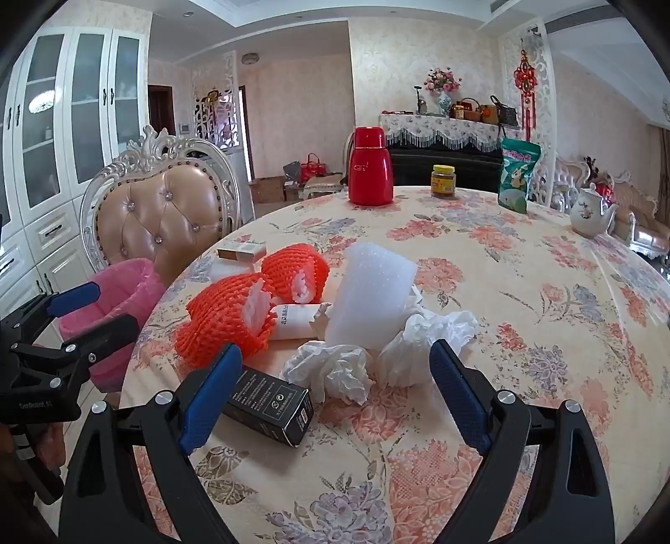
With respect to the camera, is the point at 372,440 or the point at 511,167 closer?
the point at 372,440

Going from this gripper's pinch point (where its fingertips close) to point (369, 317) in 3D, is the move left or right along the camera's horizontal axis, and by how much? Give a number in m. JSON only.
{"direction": "right", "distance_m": 0.026}

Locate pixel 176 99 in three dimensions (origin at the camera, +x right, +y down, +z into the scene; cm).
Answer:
(-209.5, -231.4, 228.9)

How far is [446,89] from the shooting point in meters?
1.946

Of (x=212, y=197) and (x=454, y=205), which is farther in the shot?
(x=454, y=205)

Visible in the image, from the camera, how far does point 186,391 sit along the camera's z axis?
7.4 cm

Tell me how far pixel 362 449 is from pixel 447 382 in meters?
0.120

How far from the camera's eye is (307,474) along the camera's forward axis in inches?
5.88

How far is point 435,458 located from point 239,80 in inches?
195.29

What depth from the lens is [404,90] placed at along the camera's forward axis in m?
2.169

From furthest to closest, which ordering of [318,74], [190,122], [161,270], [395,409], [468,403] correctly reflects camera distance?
1. [318,74]
2. [190,122]
3. [161,270]
4. [395,409]
5. [468,403]

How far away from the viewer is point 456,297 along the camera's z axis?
1.089 feet

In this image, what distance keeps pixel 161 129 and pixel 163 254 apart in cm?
303.7

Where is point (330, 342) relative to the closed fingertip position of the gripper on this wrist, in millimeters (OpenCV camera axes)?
(-6, 17, 74)

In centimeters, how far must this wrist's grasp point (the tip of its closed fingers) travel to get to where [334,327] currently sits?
8.0

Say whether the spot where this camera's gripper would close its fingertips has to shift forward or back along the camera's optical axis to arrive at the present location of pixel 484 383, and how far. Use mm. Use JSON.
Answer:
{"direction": "back", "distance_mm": 54}

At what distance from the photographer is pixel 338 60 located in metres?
2.939

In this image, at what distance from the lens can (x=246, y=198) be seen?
134.55 inches

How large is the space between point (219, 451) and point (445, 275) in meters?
0.380

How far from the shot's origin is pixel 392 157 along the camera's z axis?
2.146 metres

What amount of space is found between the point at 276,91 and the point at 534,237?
4.297 meters

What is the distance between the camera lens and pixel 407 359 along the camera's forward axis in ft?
0.627

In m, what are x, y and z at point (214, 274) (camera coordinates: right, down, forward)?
(-0.167, -0.003, 0.327)

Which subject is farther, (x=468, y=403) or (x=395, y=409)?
(x=395, y=409)

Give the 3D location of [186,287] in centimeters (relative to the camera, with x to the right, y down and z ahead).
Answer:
(-25.9, 1.9, 39.3)

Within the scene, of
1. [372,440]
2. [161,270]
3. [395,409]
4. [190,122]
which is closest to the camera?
[372,440]
